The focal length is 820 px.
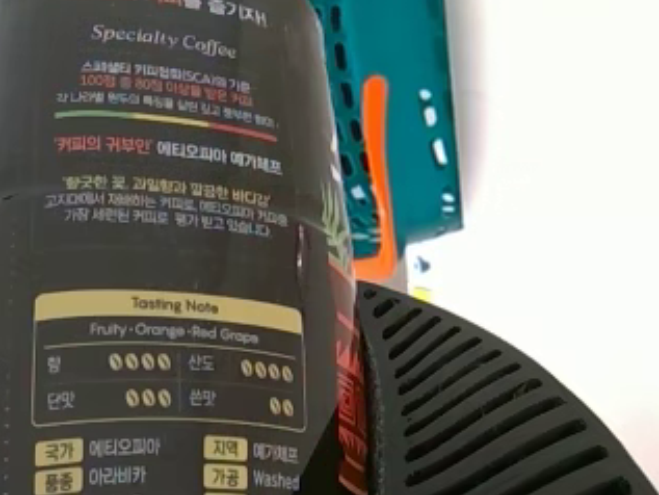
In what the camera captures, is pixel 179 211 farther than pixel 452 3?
No

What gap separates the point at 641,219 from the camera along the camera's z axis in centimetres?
41.8

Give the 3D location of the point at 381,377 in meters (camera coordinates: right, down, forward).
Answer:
(0.006, 0.016, 0.100)

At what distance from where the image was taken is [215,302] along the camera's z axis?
0.093 meters

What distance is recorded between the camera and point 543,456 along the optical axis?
87 millimetres

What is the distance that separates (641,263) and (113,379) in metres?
0.379

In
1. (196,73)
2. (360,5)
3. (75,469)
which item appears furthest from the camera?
(360,5)

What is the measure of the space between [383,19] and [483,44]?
63 mm

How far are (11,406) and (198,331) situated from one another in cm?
2.2

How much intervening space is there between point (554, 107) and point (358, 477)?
0.399 m

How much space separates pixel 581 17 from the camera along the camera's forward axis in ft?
1.432

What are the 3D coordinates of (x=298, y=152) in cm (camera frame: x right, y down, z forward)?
(-0.4, -1.2, 11.0)

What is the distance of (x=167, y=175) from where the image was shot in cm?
9.8

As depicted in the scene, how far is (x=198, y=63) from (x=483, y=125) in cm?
44.1

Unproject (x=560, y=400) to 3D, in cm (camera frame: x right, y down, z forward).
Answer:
(2.6, 1.7, 9.6)

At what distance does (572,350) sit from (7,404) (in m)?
0.434

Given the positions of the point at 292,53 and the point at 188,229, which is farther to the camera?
the point at 292,53

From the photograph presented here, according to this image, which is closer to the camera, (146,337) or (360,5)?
(146,337)

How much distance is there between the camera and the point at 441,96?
55.6cm

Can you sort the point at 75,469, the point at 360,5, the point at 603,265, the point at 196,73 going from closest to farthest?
the point at 75,469 < the point at 196,73 < the point at 603,265 < the point at 360,5

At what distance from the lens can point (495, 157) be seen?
1.718 feet

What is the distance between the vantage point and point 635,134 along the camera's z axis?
414 millimetres

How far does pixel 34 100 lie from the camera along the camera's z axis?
9.9 centimetres
